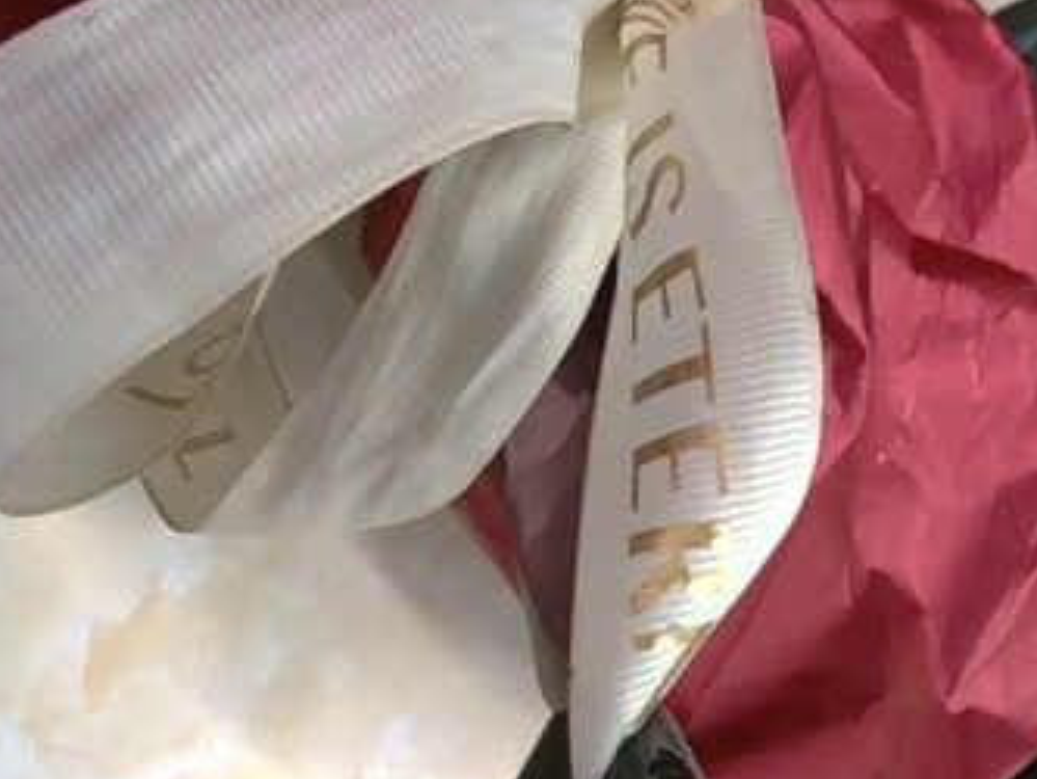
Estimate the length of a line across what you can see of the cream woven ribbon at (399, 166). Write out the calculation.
Real span ≈ 6.7 cm
Opposite edges: (18, 37), (815, 308)
Span in the image = √((815 - 18)² + (308 - 37)²) = 842 px
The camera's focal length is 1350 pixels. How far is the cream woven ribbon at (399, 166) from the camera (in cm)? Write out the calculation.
Distance = focal length · real span / span in the image = 1350 · 6.7 / 842 = 10.7 cm
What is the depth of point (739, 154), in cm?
12.1
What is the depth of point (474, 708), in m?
0.258
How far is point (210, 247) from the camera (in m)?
0.105
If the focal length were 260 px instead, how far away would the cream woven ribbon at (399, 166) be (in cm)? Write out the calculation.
Distance = focal length · real span / span in the image = 260 · 6.7 / 842 = 2.1 cm
